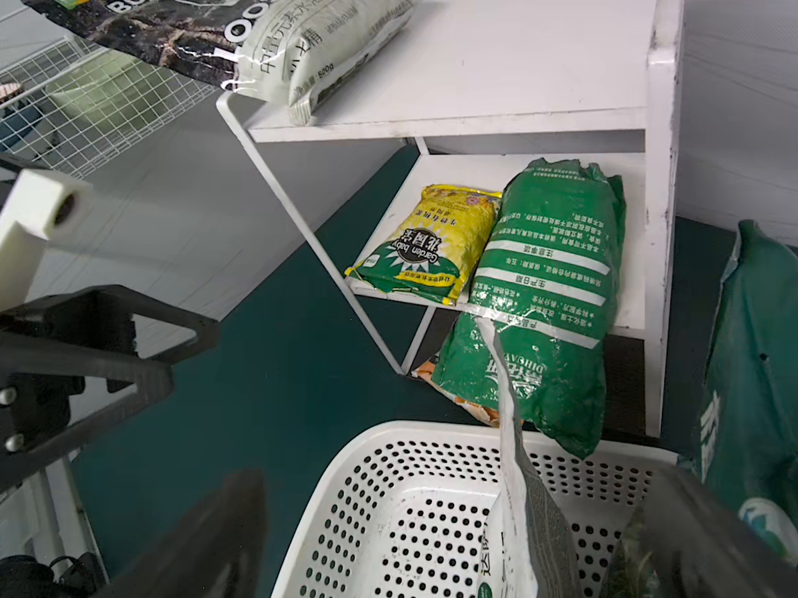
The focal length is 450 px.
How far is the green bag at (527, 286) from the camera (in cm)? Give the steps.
True size ≈ 10.7 cm
Endpoints: (478, 267), (612, 320)
Apparent size = sqrt((612 - 478)^2 + (320 - 267)^2) = 144 px
Depth = focal length * true size / apparent size = 450 * 10.7 / 144 = 33.4 cm
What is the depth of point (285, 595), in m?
0.362
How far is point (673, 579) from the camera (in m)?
0.085
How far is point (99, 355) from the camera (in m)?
0.217
